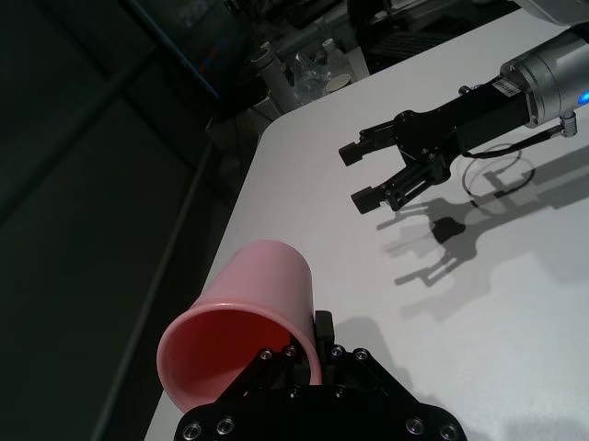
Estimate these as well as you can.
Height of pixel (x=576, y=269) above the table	0 millimetres
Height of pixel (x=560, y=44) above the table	139 millimetres
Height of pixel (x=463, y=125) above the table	125 millimetres
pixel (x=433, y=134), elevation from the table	125 millimetres
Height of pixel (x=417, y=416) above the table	190 millimetres
